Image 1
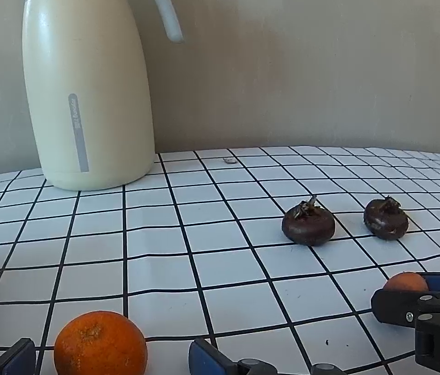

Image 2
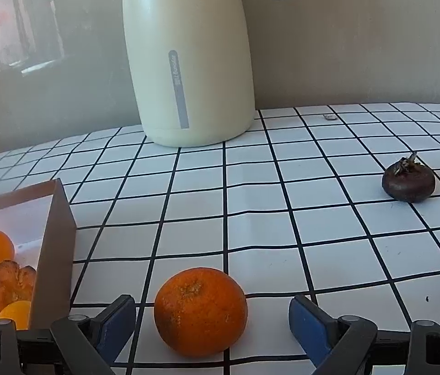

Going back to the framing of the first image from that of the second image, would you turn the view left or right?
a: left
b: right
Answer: b
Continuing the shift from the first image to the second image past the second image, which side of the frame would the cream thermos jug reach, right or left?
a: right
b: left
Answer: a
